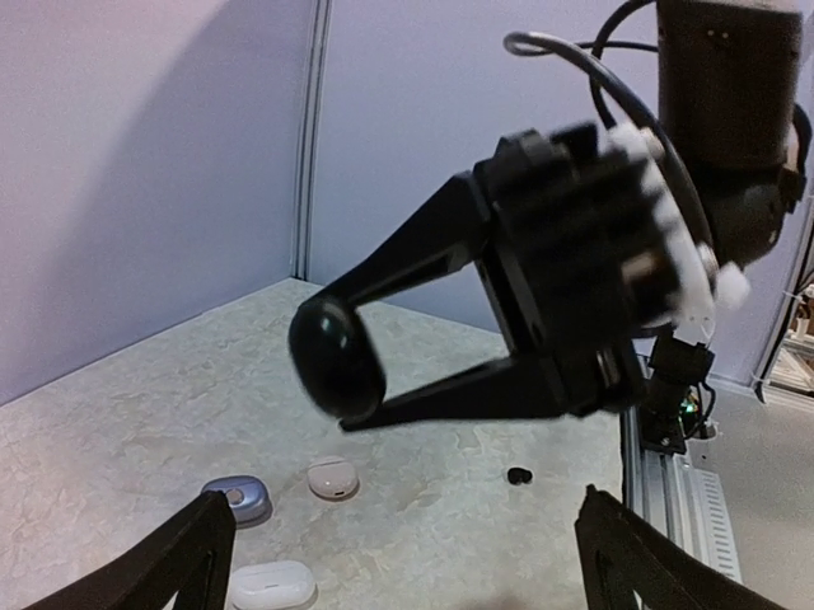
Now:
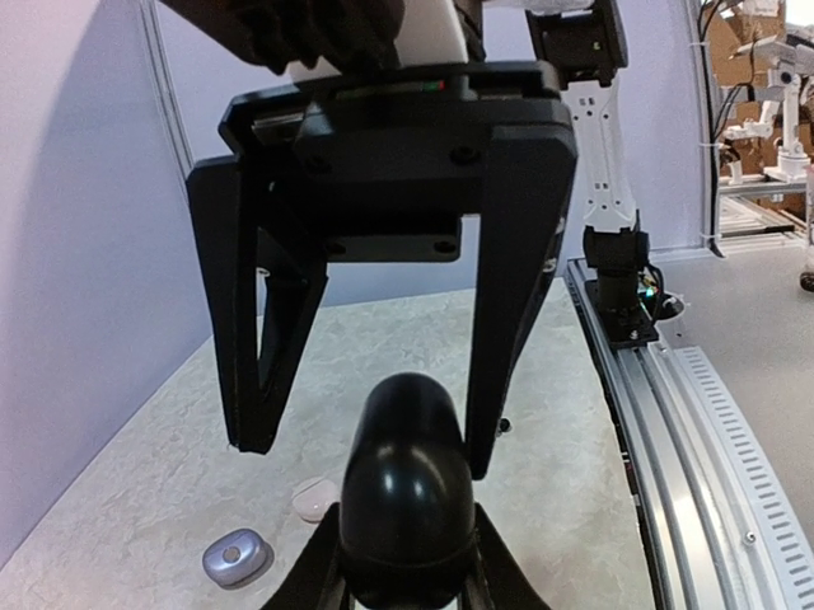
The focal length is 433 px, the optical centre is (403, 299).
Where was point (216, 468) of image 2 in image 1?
[240, 409]
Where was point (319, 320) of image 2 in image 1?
[379, 313]
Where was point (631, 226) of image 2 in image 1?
[706, 344]
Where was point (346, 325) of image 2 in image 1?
[404, 329]
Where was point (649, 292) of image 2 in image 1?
[689, 409]
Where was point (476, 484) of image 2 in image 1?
[484, 519]
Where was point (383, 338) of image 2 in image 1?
[436, 354]
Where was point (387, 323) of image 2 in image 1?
[443, 342]
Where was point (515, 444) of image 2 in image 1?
[530, 497]
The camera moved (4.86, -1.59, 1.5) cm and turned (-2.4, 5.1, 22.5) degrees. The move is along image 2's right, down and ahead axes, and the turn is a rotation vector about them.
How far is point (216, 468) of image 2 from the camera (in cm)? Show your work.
Match in image 1: (240, 409)
Lens distortion: too large to triangulate
Estimated depth ≈ 46.5 cm
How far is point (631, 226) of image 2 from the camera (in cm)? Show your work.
Match in image 1: (706, 344)
Lens distortion: too large to triangulate
Estimated depth ≈ 47.4 cm
